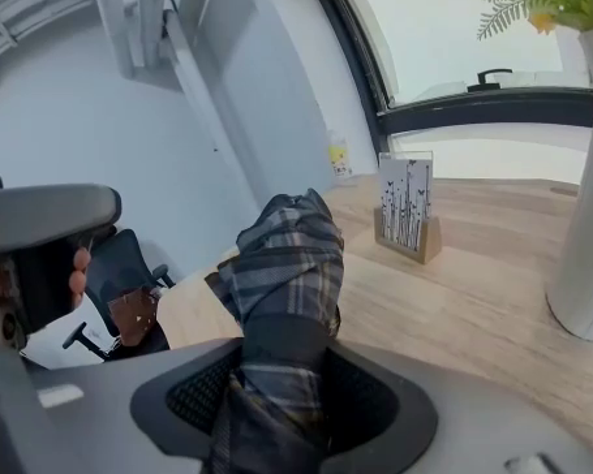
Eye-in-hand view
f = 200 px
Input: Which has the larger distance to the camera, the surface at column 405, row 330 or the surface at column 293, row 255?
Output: surface at column 405, row 330
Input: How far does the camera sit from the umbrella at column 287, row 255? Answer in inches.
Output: 4.0
